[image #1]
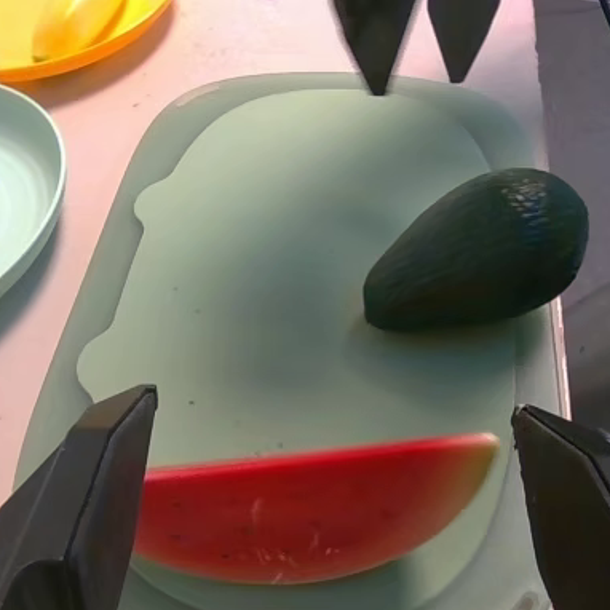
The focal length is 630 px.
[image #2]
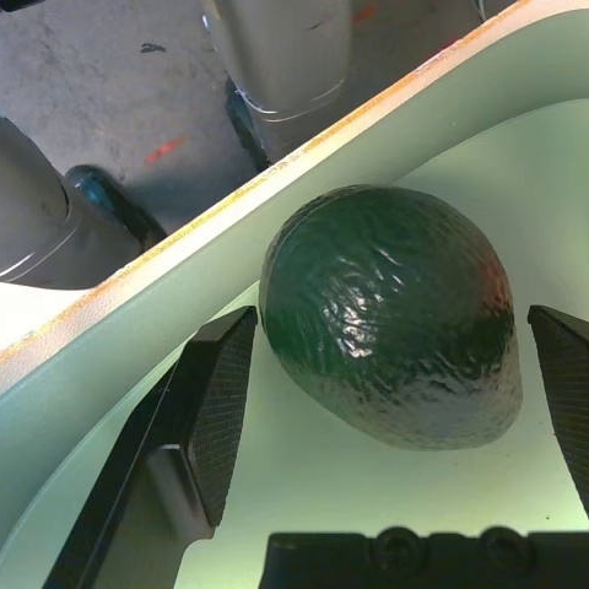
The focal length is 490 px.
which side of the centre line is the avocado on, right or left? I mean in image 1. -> Right.
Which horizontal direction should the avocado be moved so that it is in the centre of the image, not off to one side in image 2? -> Left.
